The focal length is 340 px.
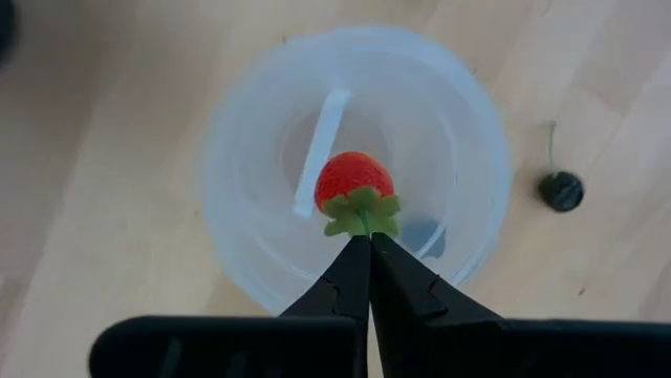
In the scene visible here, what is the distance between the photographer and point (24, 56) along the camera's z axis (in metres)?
0.17

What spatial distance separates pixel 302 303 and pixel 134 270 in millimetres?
175

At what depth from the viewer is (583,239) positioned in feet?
0.75

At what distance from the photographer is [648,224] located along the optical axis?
9.13 inches

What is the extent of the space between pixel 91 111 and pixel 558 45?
0.26 meters

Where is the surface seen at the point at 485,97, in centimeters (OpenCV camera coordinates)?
(8.5, -5.5, 19.6)

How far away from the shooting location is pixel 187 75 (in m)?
0.18

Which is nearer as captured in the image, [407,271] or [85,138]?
[407,271]

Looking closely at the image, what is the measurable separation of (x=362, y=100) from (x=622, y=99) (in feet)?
0.54

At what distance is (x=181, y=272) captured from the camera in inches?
7.94

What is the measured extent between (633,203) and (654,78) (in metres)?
0.08

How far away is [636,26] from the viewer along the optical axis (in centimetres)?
19.9

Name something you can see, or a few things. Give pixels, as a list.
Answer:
- red strawberry (354, 181)

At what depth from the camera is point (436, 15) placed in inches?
7.31

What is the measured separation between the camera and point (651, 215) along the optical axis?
0.23 m

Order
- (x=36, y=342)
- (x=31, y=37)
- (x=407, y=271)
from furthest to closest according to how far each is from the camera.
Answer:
(x=36, y=342) > (x=31, y=37) > (x=407, y=271)

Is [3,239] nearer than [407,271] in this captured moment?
No

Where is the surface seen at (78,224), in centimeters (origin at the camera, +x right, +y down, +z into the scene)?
(-14.4, 1.7, 18.6)
